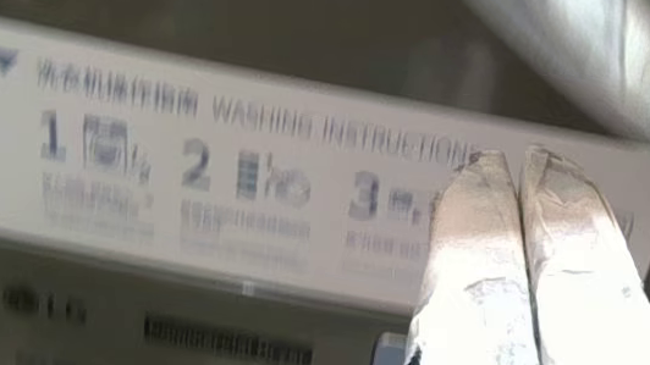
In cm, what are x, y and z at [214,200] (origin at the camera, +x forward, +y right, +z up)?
(33.8, -4.3, -0.8)

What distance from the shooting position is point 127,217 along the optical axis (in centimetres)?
35.1

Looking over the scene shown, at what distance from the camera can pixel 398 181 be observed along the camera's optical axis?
31.9 cm

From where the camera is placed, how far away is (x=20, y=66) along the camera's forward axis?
330 mm

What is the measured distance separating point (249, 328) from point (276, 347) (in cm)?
1.5

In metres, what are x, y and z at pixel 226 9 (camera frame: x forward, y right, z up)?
(0.301, -0.034, 0.062)

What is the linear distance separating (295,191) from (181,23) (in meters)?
0.08

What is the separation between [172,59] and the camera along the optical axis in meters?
0.31

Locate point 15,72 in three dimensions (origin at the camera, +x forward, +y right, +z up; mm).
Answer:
(331, -116, 42)

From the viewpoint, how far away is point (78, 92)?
329 millimetres

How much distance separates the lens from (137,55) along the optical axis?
316 mm

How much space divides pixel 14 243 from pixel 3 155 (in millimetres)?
42

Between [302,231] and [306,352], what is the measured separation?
63mm

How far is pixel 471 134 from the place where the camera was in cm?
30.5

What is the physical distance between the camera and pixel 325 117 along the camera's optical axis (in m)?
0.31

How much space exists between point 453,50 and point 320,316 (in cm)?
13.4

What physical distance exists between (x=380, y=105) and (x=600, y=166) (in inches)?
3.48

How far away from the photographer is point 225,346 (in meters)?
0.37
